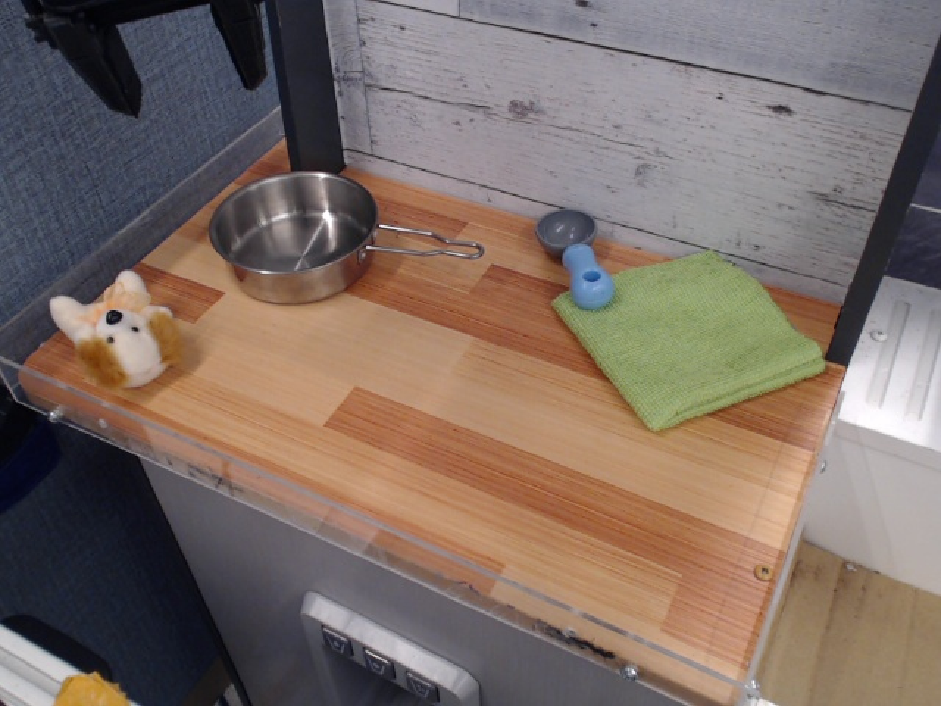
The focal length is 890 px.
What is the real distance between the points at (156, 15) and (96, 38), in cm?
2.6
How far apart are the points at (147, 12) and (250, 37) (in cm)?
4.1
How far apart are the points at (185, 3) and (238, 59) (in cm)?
2.9
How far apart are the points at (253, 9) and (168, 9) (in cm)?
3.4
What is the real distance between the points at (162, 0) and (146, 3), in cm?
0.6
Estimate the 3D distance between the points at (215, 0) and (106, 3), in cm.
4.4
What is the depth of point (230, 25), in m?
0.357
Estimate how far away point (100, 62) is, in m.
0.361
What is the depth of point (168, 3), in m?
0.356
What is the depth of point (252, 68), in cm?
37.6
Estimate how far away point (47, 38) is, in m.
0.359
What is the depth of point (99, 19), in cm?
35.6
